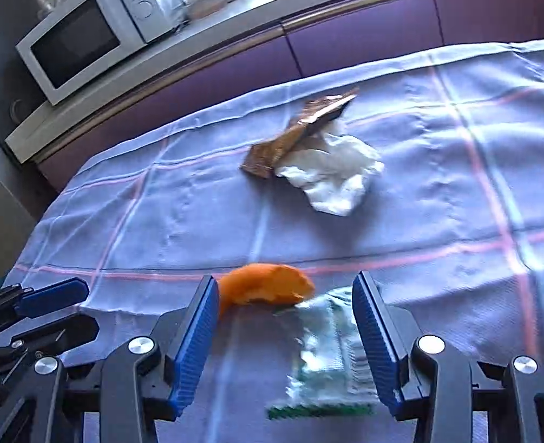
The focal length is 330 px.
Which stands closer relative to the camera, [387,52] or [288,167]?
[288,167]

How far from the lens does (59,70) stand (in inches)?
29.79

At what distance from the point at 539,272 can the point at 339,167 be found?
5.98 inches

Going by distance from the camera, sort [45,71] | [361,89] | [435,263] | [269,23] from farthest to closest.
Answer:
[45,71] > [269,23] > [361,89] > [435,263]

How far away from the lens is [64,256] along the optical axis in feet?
1.097

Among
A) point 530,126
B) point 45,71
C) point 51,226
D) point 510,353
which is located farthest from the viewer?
point 45,71

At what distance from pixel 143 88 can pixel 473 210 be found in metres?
0.671

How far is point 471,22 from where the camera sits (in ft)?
1.820

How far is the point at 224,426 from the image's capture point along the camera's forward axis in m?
0.152

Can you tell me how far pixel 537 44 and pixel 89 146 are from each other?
0.880 m

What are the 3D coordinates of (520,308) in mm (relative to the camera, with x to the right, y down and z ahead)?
(117, 44, 121)

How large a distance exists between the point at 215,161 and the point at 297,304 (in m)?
0.214

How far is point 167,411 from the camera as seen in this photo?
66 mm

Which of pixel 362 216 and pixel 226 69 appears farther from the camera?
pixel 226 69

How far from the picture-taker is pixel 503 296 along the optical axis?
5.11 inches

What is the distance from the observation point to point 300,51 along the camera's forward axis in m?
0.609

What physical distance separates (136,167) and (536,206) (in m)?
0.430

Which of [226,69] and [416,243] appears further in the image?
[226,69]

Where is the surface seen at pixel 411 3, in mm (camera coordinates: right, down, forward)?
(288, -449, 537)

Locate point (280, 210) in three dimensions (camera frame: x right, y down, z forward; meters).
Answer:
(0.007, -0.008, 0.250)

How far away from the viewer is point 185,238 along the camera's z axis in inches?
10.71

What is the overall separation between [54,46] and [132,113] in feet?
1.332

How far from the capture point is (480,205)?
0.585 feet
